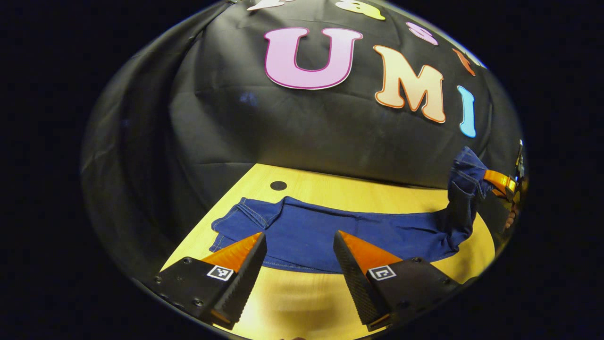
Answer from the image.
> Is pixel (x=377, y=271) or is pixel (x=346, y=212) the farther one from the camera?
pixel (x=346, y=212)
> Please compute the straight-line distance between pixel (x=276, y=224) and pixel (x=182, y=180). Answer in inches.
21.5
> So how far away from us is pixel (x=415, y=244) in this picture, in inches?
10.2
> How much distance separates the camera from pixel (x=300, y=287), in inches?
7.0
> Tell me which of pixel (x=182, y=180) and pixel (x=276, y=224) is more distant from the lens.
pixel (x=182, y=180)
